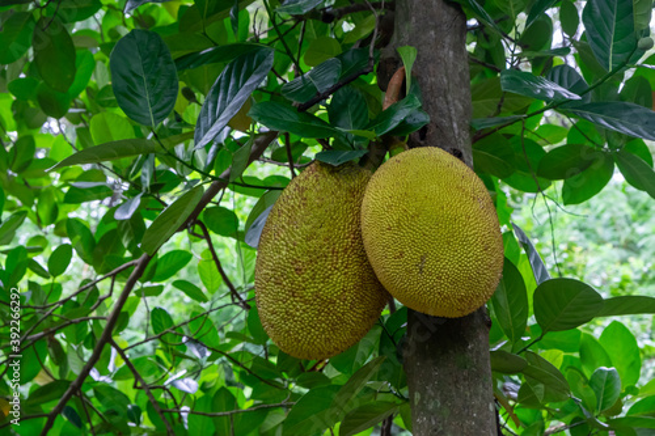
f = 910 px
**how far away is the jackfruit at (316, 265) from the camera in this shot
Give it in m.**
Around 1.286 m.

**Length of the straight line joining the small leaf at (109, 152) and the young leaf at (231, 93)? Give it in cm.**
Around 19.2 cm.

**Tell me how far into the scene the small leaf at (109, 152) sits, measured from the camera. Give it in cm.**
Around 128.8 cm.

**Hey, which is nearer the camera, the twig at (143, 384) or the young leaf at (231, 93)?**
The young leaf.

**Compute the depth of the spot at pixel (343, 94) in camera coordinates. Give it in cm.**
Around 136.7 cm.

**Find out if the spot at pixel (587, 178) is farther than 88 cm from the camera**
Yes.

